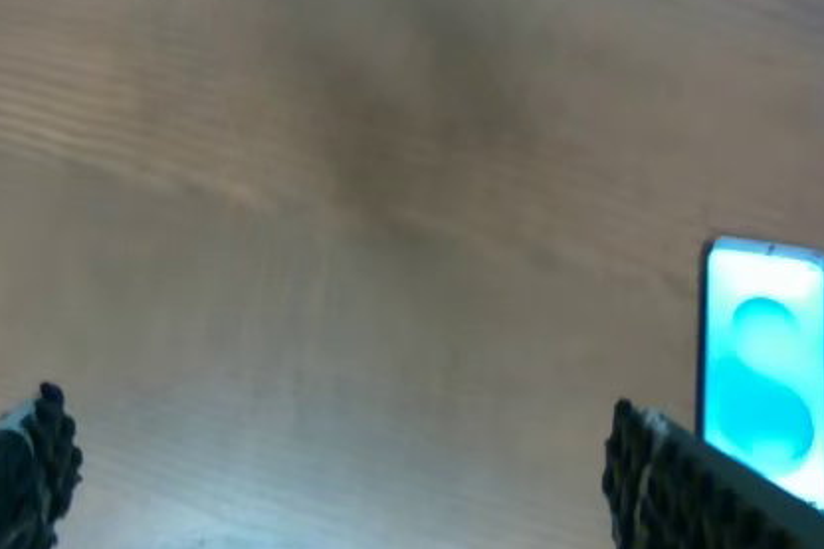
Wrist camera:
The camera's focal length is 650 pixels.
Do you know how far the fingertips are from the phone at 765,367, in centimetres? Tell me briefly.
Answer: Around 37.7 cm to the phone at 765,367.
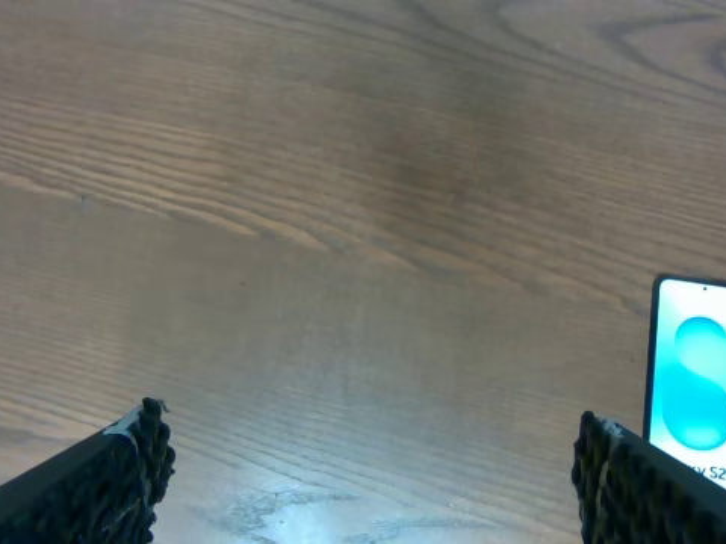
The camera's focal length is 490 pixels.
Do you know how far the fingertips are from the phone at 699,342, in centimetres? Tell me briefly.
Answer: Around 38.2 cm to the phone at 699,342.
